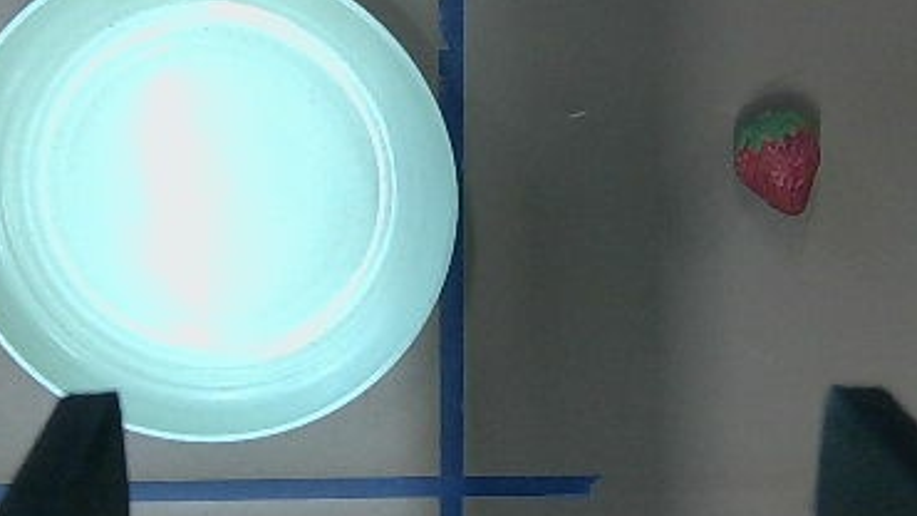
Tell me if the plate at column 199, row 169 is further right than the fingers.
no

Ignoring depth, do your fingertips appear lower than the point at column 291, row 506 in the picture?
no

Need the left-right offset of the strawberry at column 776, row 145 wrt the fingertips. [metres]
0.130 m to the right

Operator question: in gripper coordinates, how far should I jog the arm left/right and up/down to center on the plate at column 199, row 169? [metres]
0.093 m to the left, then 0.036 m down

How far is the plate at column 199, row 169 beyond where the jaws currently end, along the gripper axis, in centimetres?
approx. 30.2 cm

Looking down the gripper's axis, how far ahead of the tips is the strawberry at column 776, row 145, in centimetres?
approx. 28.5 cm

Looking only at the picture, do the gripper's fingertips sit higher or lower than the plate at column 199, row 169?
lower

